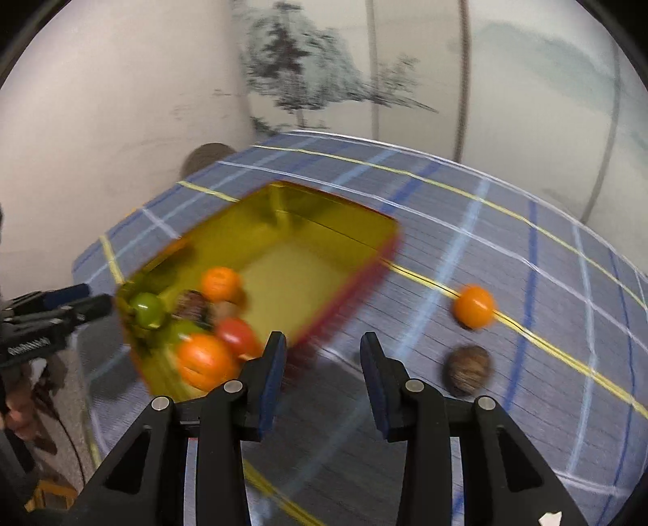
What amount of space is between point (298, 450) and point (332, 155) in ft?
1.59

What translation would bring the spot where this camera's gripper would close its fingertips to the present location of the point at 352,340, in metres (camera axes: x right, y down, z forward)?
(0.023, 0.015, 0.062)

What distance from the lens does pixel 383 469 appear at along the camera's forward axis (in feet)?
0.40

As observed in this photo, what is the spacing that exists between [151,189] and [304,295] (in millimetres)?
1609

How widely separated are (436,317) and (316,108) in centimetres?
131.9

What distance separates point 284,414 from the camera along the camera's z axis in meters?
0.15

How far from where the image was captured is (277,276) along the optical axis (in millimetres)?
245

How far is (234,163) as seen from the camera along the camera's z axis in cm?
50.0

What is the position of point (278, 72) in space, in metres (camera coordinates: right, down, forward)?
(-0.246, -1.166, 1.066)

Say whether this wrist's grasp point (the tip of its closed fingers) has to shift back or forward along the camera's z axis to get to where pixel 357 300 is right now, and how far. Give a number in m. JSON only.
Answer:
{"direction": "forward", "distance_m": 0.056}

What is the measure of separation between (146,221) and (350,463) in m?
0.48

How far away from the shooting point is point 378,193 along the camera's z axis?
0.34 metres

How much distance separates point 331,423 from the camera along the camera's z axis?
0.484 ft

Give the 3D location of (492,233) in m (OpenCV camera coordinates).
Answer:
(0.222, -0.055, 0.266)

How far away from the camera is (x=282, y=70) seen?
3.416ft

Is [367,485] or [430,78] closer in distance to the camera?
[367,485]

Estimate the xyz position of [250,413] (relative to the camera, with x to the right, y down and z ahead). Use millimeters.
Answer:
(-23, 44, 68)

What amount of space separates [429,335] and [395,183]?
0.26 meters

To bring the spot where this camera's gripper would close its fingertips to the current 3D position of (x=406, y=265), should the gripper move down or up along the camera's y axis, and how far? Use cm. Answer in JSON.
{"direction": "up", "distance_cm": 4.6}

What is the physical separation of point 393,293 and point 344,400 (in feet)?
0.35

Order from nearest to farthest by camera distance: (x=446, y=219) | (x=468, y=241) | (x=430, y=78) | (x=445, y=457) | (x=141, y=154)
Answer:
(x=445, y=457), (x=468, y=241), (x=446, y=219), (x=430, y=78), (x=141, y=154)

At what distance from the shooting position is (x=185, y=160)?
134.0cm

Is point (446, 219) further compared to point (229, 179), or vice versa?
point (229, 179)

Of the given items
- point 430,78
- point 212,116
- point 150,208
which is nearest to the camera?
point 150,208

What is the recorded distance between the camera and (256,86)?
1.23 m

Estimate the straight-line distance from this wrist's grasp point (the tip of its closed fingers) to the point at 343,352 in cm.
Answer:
6.2
